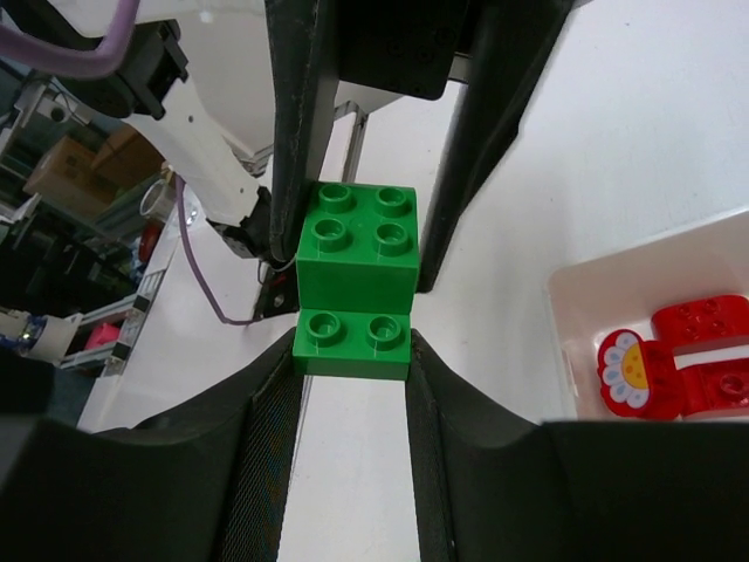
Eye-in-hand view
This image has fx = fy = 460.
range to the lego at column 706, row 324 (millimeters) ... 318
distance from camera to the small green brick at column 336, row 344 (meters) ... 0.12
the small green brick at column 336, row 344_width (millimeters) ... 18
